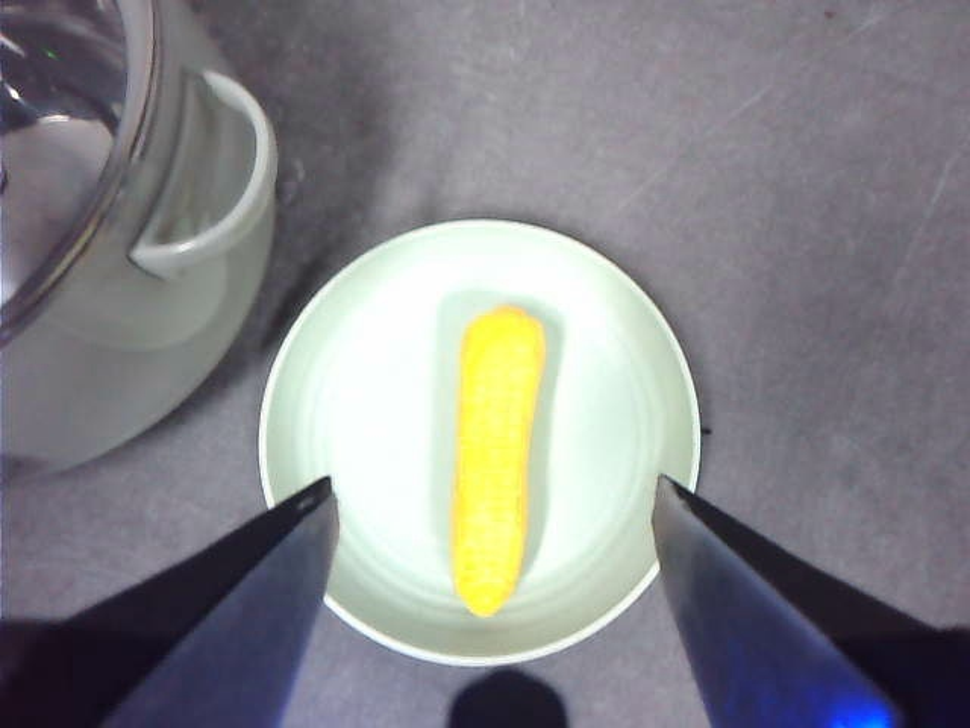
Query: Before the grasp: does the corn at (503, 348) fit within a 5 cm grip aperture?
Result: Yes.
